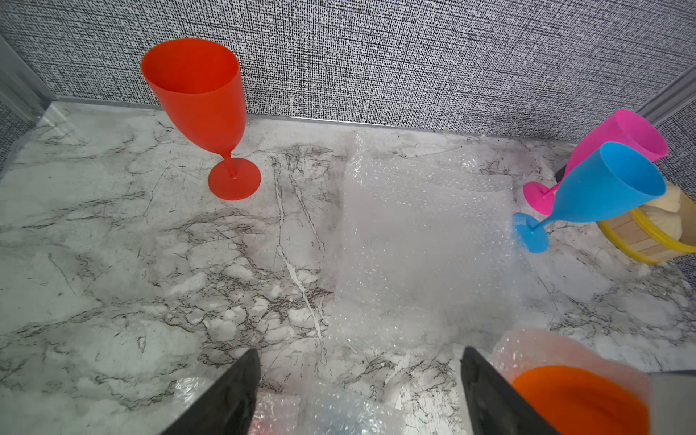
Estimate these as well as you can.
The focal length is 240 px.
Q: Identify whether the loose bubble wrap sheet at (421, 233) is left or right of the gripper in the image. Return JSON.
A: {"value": "right"}
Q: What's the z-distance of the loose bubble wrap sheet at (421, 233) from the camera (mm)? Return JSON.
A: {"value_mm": 390}
